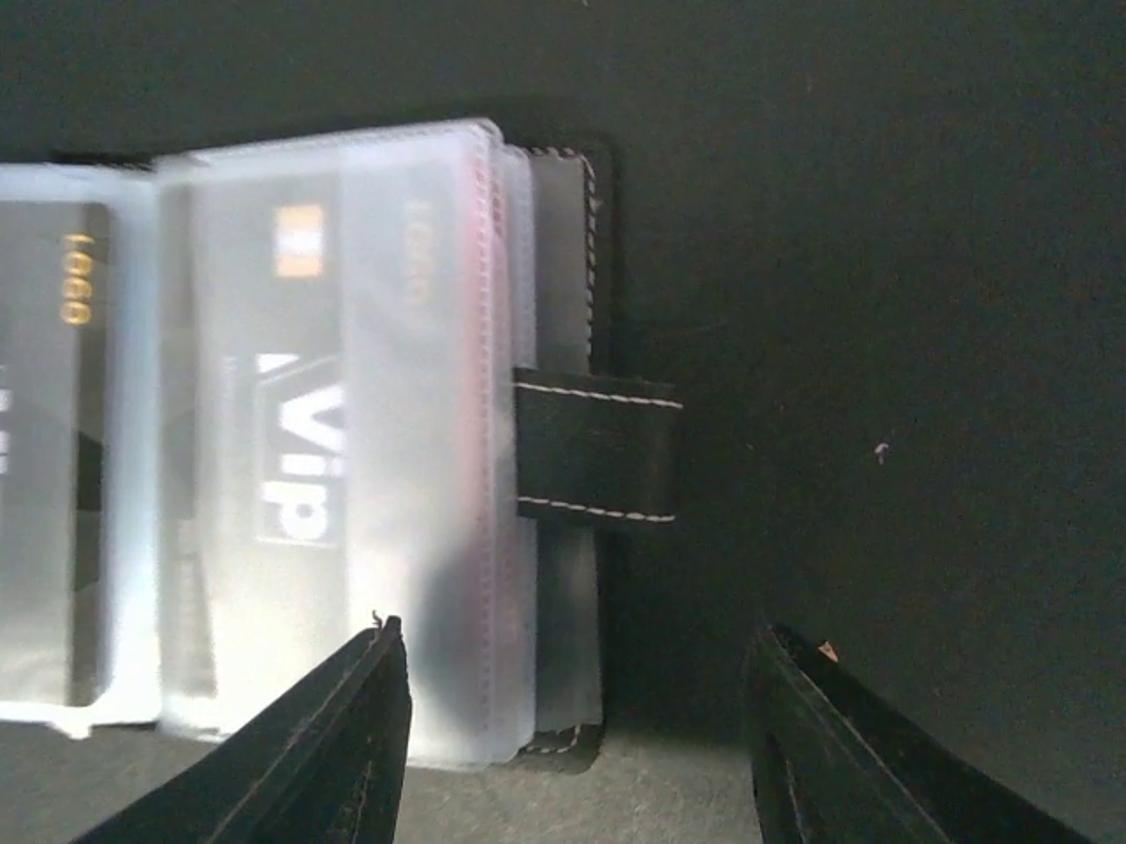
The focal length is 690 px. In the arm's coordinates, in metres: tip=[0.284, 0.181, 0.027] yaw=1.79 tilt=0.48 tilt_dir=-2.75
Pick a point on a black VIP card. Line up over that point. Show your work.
Black VIP card: pixel (57, 315)
Where the gripper would land: (582, 638)
Offset right in the picture ≈ -0.089 m
Offset up in the picture ≈ 0.053 m
Picture right, in the arm's axes = (cos(yaw), sin(yaw)) = (cos(1.79), sin(1.79)) = (-0.217, 0.976)
Picture up, in the arm's axes = (-sin(yaw), cos(yaw)) = (-0.976, -0.217)
Move = offset right * picture right + offset up * picture up = -0.089 * (-0.217, 0.976) + 0.053 * (-0.976, -0.217) = (-0.032, -0.098) m
Target = tip + move = (0.284, 0.181) + (-0.032, -0.098) = (0.252, 0.083) m
Length of the move = sqrt((-0.032)^2 + (-0.098)^2) = 0.103 m
Lined up already (within 0.02 m)? 0.103 >= 0.02, so no
